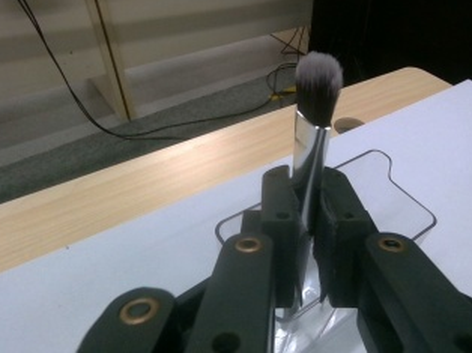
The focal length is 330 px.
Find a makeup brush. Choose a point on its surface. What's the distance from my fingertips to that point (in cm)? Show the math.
Where the fingertips would meet: pixel (298, 194), depth ≈ 11.4 cm
Makeup brush: pixel (317, 75), depth ≈ 7.6 cm
Ahead = object depth - fingertip depth = 7.6 - 11.4 = -3.8 cm
Right of the fingertips ≈ 0.1 cm
Down from the fingertips ≈ -3.0 cm
Distance = sqrt(ahead^2 + right^2 + down^2) = sqrt((-3.8)^2 + 0.1^2 + (-3.0)^2) = 4.8 cm
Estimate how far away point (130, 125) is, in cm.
146.3
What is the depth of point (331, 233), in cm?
7.9
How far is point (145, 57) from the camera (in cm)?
130.9
